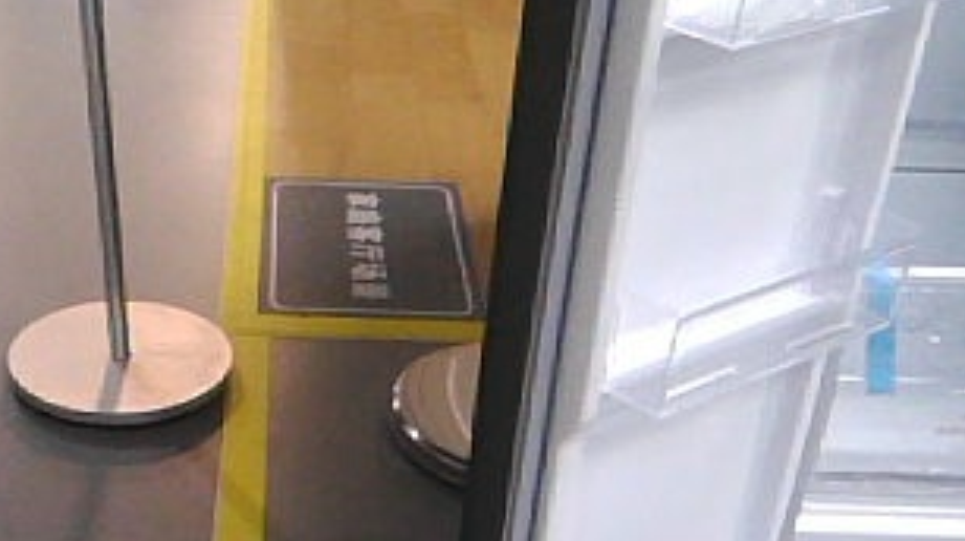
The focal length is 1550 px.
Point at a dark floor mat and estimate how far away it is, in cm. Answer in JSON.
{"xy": [369, 250], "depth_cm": 222.4}
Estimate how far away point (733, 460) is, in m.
1.33
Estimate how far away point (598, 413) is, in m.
1.15
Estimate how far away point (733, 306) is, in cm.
118.8
